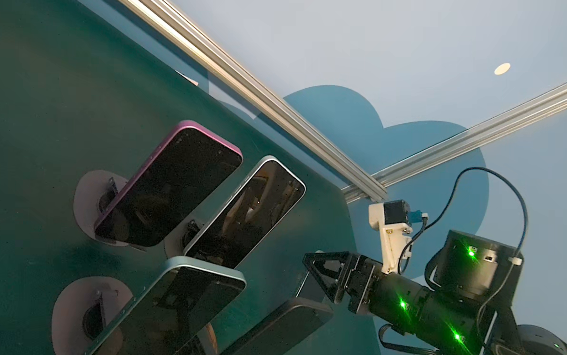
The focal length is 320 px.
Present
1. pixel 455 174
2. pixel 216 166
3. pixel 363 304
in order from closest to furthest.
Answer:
pixel 216 166, pixel 363 304, pixel 455 174

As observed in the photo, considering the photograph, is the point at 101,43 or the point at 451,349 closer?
the point at 451,349

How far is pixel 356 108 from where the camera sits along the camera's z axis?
700mm

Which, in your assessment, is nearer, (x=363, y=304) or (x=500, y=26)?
(x=363, y=304)

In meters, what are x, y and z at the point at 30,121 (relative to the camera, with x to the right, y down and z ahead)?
(-0.257, -0.053, 0.294)

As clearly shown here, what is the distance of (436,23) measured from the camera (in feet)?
1.860

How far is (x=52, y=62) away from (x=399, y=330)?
495mm

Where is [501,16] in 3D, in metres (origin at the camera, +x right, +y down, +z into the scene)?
(0.331, -0.230, 0.582)

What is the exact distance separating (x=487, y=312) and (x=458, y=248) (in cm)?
6.3

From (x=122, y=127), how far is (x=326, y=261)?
315 millimetres

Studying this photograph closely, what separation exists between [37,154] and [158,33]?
0.868ft

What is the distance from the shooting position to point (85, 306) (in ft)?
0.878

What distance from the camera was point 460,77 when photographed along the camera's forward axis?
0.677 metres

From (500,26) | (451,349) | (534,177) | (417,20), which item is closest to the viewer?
(451,349)

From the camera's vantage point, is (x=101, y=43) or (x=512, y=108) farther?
(x=512, y=108)

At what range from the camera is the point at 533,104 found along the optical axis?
0.765 meters

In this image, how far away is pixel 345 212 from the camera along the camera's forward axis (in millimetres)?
904

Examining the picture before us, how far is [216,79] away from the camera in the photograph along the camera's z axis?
562mm

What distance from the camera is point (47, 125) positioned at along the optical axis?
1.009ft

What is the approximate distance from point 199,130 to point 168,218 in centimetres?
9.8

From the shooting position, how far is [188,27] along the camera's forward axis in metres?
0.454

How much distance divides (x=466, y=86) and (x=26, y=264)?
2.515 ft

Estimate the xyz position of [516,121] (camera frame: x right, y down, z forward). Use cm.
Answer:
(48.9, -10.6, 78.4)
